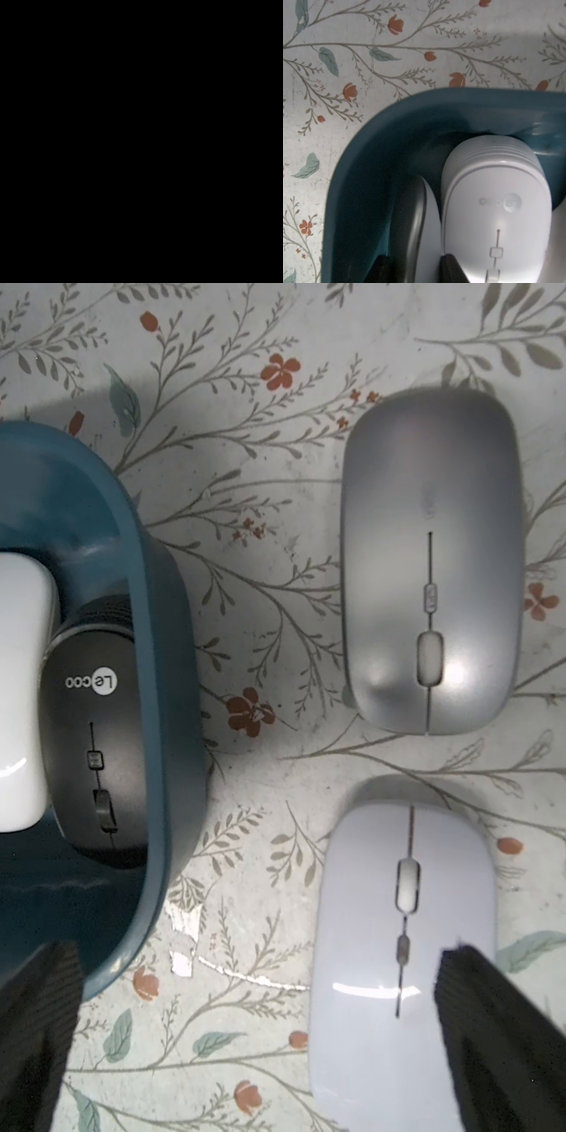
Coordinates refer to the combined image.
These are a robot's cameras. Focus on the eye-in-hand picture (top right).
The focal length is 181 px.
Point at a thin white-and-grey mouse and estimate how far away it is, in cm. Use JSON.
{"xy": [417, 223], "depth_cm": 8.0}
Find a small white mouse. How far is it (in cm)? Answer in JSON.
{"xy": [495, 217], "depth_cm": 9.3}
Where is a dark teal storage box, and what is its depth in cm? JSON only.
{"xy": [350, 173], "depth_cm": 7.0}
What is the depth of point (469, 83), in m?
0.120
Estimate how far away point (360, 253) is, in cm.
9.5
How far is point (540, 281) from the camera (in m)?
0.109
